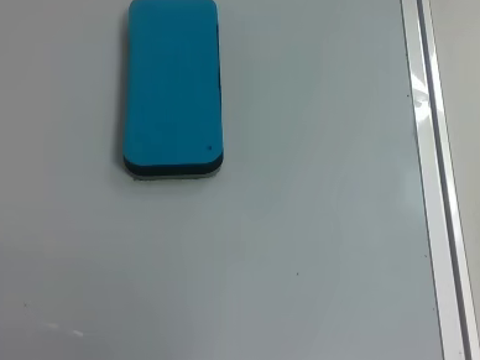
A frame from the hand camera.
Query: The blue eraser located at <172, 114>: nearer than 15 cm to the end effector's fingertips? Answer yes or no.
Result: No.
